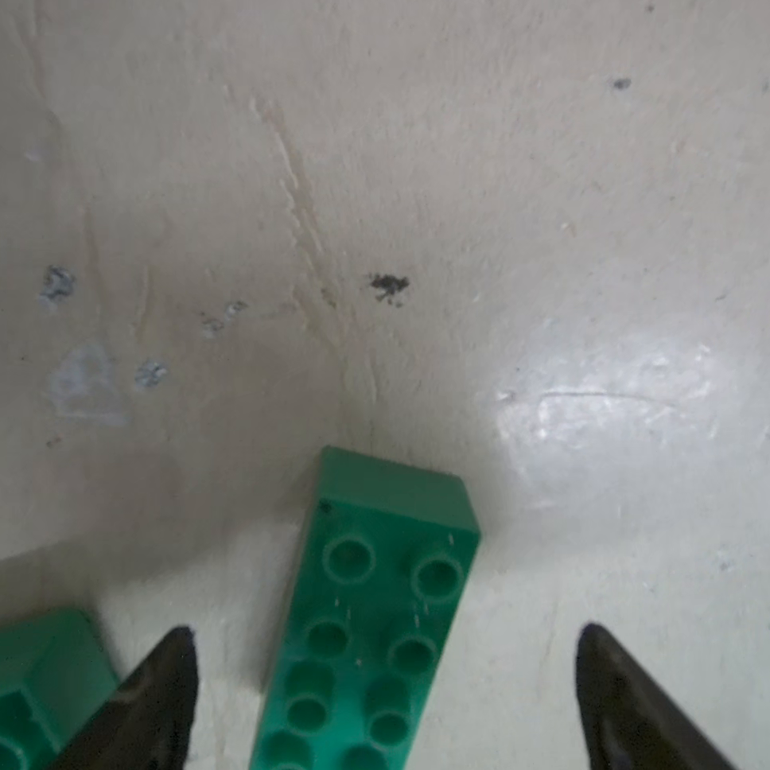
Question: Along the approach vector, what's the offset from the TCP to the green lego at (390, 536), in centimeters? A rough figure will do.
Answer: 1 centimeter

